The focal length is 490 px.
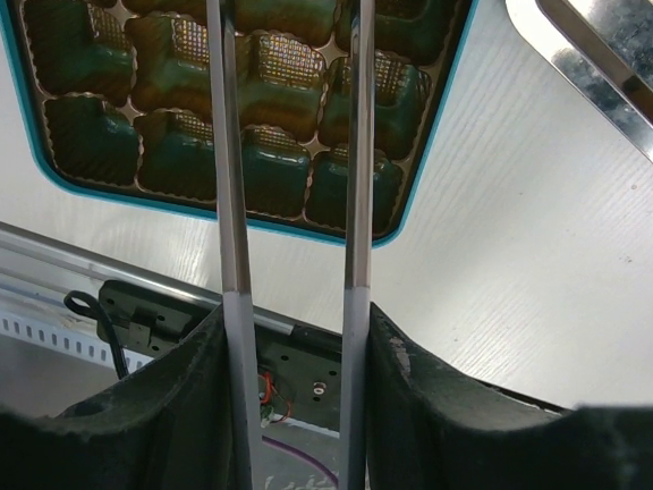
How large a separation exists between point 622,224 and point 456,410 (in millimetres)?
266

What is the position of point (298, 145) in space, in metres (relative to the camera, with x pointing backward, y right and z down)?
(-0.226, -0.013, -0.046)

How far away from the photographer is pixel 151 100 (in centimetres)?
22.1

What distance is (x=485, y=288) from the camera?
330 mm

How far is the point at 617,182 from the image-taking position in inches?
10.69

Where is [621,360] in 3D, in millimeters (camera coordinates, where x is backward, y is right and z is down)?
(-358, 211, 83)

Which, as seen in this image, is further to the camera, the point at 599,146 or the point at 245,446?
the point at 599,146

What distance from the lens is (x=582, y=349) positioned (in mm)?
356

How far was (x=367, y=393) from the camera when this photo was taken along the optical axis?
0.111 metres

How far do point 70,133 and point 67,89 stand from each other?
0.023 m

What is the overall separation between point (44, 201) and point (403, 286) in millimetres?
250

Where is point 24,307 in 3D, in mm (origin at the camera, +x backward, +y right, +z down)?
(-393, -251, 52)

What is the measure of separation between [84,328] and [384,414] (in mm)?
378

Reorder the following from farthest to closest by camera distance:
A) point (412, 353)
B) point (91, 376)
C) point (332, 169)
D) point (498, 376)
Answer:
point (91, 376), point (498, 376), point (332, 169), point (412, 353)

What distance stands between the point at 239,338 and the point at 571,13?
20.9 cm

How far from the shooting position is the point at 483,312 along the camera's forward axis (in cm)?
34.4

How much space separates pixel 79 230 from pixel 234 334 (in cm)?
27.3

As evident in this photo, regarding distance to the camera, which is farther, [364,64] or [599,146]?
[599,146]

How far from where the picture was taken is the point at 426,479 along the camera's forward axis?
0.204 feet

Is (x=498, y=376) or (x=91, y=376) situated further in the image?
(x=91, y=376)

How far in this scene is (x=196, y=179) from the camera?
0.245 m

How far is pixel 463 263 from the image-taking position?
0.319 meters

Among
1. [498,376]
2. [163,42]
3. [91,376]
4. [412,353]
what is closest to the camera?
[412,353]
